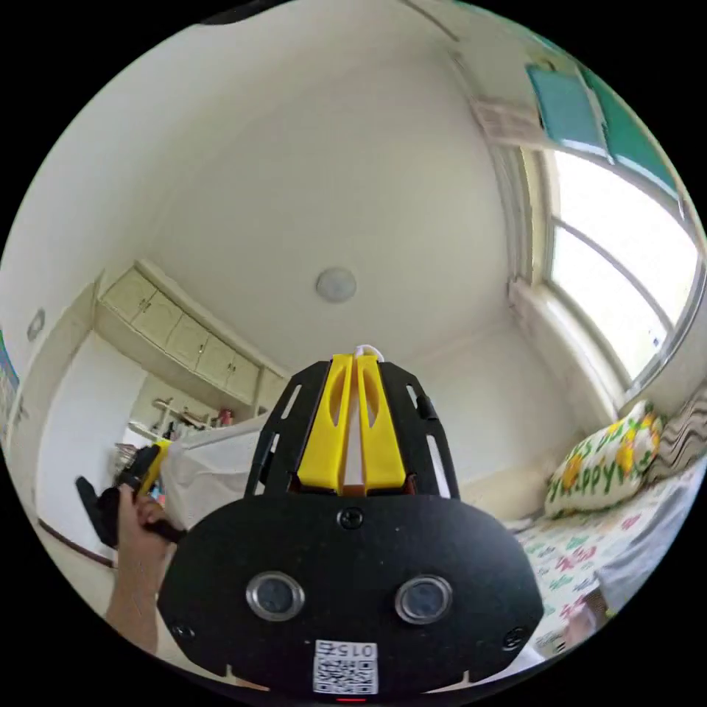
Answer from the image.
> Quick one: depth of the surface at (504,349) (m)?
2.970 meters
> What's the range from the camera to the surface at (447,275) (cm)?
244.8 centimeters
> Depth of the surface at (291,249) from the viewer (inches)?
80.5 inches
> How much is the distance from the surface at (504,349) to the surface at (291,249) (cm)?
354.9 centimeters
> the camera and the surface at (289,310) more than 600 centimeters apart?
No
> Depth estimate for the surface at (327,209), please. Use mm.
1756 millimeters
